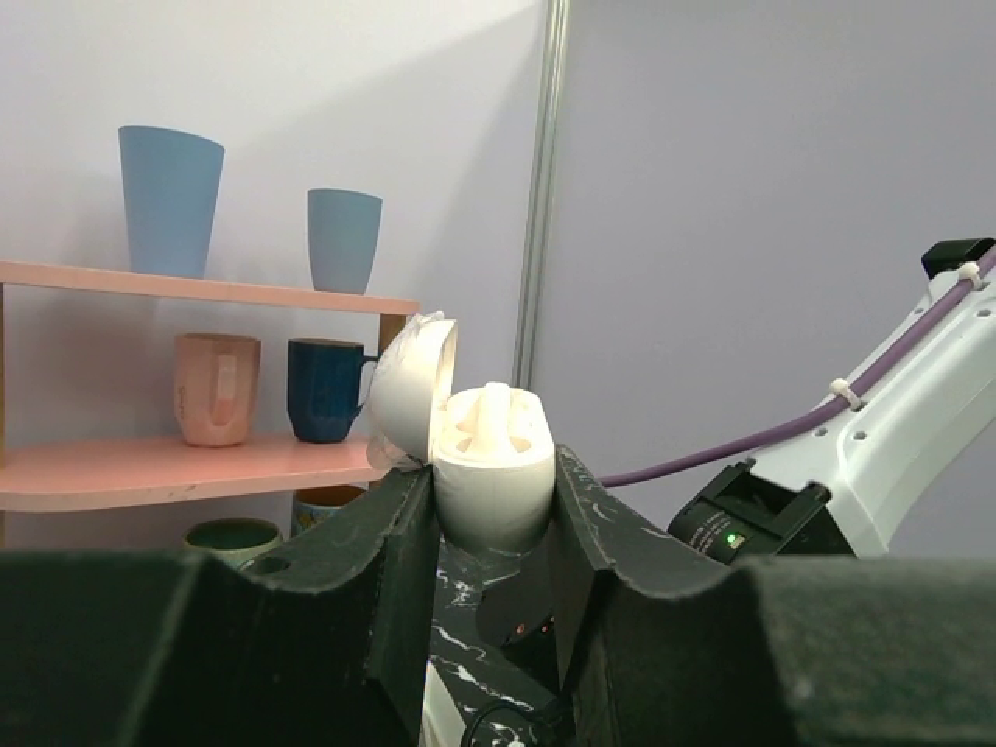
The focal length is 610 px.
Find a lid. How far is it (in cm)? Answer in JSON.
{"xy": [413, 377], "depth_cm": 11.9}
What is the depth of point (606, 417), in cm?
100.8
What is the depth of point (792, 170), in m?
0.785
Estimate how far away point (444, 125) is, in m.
0.910
